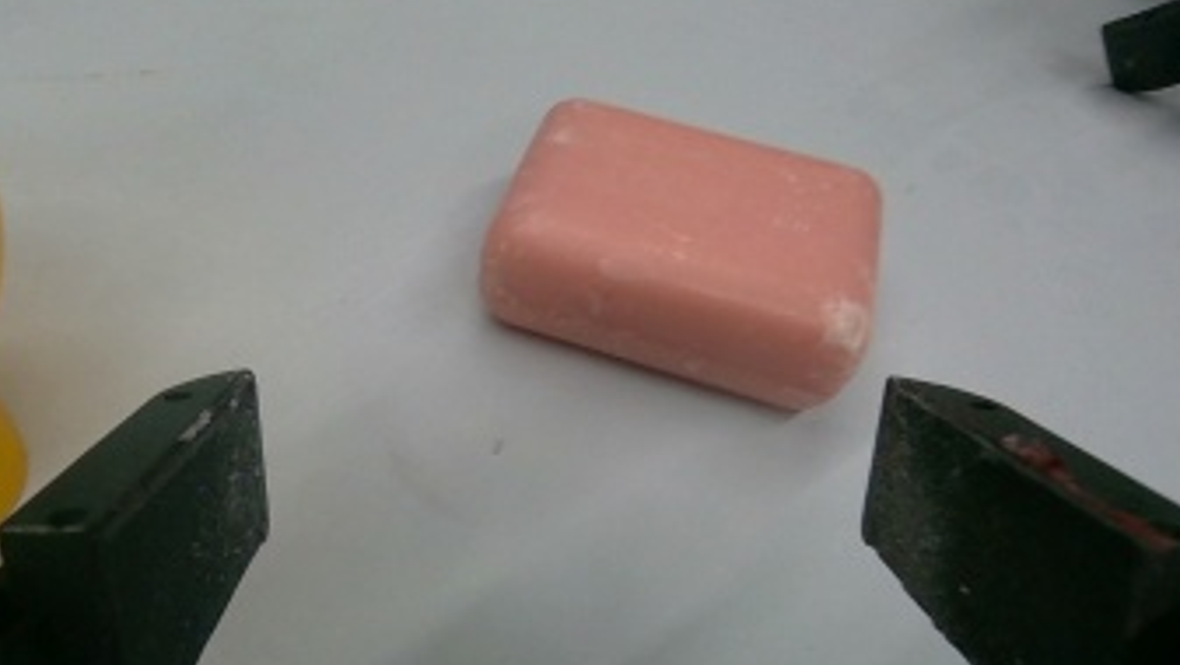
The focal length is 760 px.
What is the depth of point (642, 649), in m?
0.131
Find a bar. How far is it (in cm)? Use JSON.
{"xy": [684, 246], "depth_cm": 14.7}
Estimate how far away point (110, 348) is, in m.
0.160
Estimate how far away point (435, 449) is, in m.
0.151
